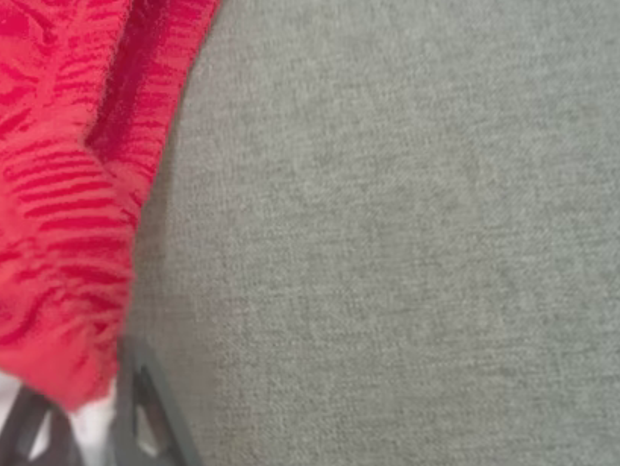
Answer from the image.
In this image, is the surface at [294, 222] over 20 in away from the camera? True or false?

false

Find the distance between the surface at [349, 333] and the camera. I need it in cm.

I'd say 17.2 cm.

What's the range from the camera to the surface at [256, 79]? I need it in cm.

Close to 20.8 cm.

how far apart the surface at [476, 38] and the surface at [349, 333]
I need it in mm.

About 86 mm apart.

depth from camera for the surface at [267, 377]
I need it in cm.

16.7 cm or so.

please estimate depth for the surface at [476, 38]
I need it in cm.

The depth is 21.0 cm.

